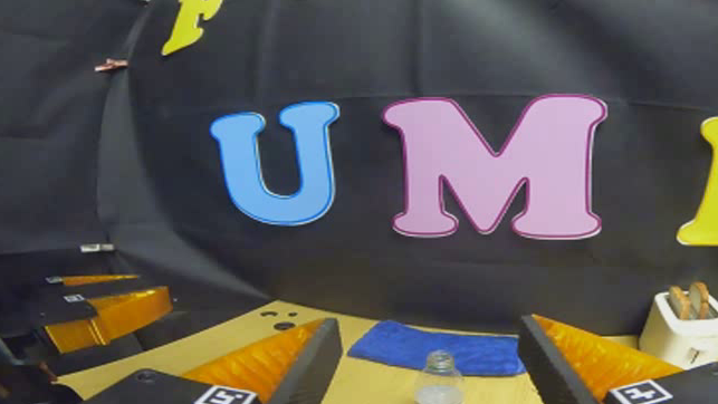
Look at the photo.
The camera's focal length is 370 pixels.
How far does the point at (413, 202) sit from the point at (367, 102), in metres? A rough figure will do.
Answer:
0.25 metres.
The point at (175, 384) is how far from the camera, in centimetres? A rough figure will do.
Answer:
8 centimetres.
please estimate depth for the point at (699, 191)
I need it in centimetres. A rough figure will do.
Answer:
47 centimetres.
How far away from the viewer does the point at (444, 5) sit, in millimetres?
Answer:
627 millimetres.
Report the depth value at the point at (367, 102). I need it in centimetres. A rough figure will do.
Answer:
74 centimetres.
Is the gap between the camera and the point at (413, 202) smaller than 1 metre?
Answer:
Yes.
